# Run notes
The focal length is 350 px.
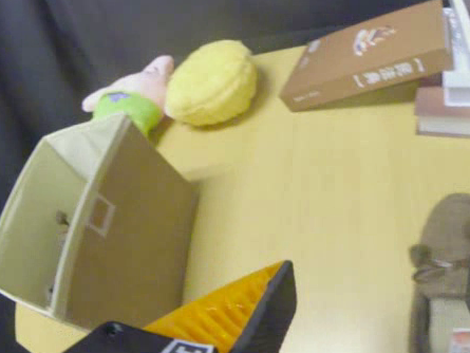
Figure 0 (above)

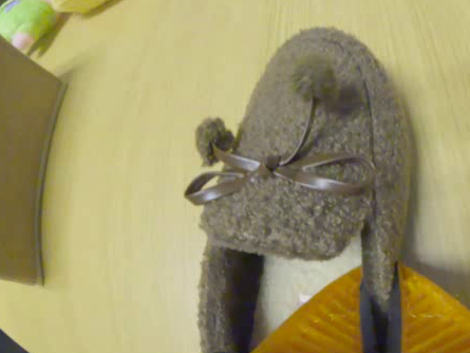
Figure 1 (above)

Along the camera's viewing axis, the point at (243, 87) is 268 mm out.
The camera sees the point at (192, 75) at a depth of 302 mm.
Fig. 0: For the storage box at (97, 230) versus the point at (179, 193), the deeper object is the point at (179, 193).
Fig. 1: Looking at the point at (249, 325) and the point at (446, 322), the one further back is the point at (249, 325).
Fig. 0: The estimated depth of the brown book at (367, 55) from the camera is 440 mm.
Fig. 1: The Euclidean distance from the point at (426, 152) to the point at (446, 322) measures 130 mm.
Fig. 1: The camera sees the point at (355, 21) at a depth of 232 mm.
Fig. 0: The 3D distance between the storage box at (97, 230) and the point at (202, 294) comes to 164 mm.
